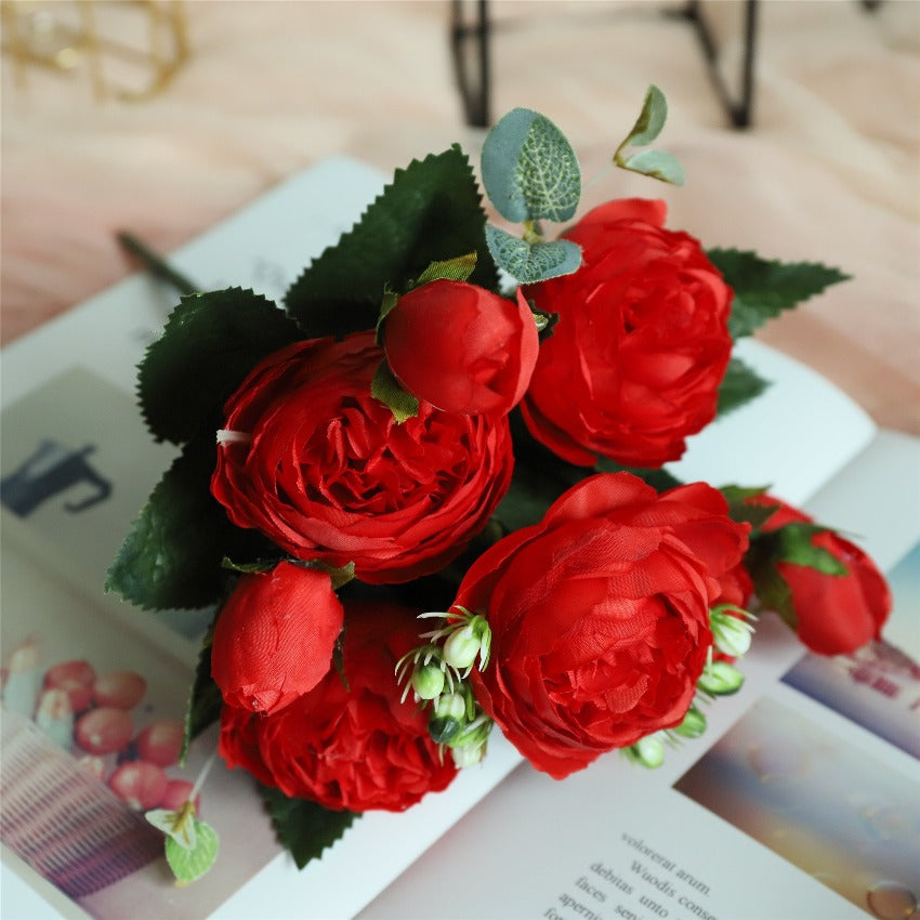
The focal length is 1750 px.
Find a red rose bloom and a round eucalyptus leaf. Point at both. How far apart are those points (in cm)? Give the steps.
Red rose bloom: at (601, 616), depth ≈ 41.7 cm
Round eucalyptus leaf: at (530, 169), depth ≈ 45.2 cm
Difference in the image plane ≈ 11.4 cm
Depth difference = 45.2 - 41.7 = 3.5 cm
Distance = sqrt(difference in the image plane^2 + depth difference^2) = sqrt(11.4^2 + 3.5^2) = 11.9 cm
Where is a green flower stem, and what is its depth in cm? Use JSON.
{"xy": [155, 263], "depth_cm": 68.0}
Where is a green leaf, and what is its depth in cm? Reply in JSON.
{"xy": [395, 246], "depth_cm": 47.9}
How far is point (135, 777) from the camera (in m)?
0.515
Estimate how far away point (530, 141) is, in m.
0.448
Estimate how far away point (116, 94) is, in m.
0.884
